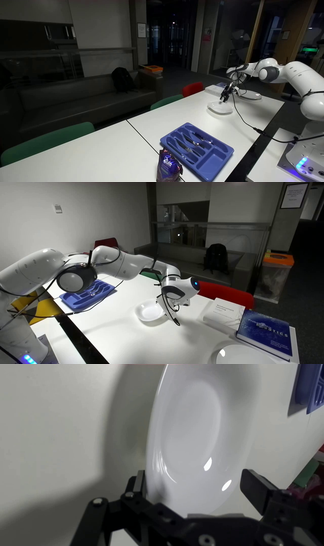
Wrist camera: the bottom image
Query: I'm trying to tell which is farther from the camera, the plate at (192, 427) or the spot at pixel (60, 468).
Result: the plate at (192, 427)
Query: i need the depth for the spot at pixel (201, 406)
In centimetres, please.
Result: around 22.1 cm
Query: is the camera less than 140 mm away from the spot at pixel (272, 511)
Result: yep
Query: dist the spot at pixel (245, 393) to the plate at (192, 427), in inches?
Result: around 3.7 in
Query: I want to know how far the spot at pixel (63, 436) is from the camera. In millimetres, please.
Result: around 128 mm
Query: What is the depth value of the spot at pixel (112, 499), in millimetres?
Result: around 170 mm
